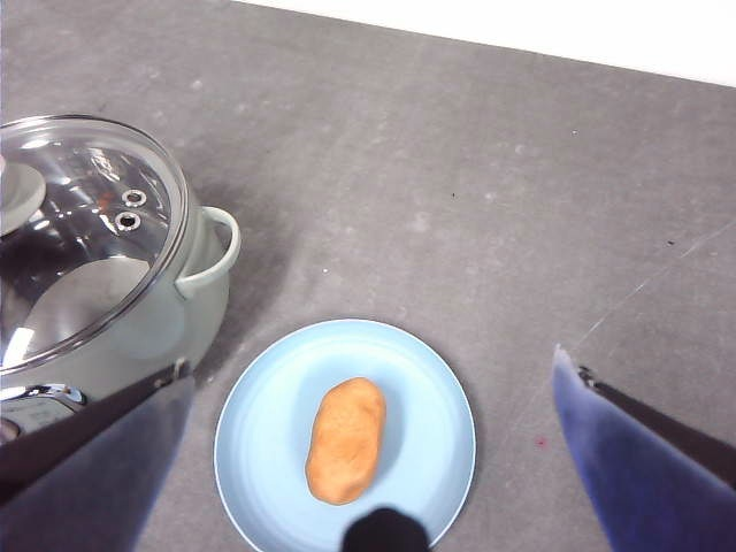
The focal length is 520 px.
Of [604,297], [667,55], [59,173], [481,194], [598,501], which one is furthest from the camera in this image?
[667,55]

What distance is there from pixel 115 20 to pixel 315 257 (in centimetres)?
53.8

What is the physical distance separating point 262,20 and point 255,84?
150 mm

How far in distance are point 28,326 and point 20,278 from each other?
0.04m

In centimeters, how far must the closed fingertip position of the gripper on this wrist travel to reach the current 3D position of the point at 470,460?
29.2

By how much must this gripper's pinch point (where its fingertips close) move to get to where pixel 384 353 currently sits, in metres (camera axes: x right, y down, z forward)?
(0.007, 0.044, 0.321)

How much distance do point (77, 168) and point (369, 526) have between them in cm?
37.9

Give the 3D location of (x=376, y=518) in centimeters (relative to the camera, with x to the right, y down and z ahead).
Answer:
(0.0, 18.1, 38.7)

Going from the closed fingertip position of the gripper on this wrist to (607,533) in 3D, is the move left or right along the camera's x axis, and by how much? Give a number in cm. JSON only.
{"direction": "right", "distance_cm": 4.8}

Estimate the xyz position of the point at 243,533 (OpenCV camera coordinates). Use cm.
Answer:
(-9.3, 17.9, 36.0)

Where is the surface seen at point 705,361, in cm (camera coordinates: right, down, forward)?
(28.7, 7.7, 45.6)

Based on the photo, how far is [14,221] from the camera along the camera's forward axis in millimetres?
349

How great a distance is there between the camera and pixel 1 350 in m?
0.42

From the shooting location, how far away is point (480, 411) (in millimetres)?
436

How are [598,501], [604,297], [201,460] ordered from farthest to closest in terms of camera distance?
[604,297], [201,460], [598,501]

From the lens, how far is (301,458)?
41.1 centimetres

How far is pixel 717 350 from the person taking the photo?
1.515ft

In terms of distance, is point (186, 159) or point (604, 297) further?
point (186, 159)

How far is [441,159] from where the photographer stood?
0.60 metres

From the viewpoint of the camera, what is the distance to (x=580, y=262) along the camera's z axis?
0.52m

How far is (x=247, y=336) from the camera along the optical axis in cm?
47.5

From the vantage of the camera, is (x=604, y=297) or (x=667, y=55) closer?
(x=604, y=297)

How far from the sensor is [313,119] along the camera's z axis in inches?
25.17

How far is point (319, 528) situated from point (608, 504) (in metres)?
0.32

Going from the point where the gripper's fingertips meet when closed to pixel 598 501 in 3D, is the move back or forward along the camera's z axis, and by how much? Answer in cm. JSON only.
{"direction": "back", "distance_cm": 2.2}

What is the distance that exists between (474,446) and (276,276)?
245 mm

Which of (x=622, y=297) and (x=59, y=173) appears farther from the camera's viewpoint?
(x=622, y=297)
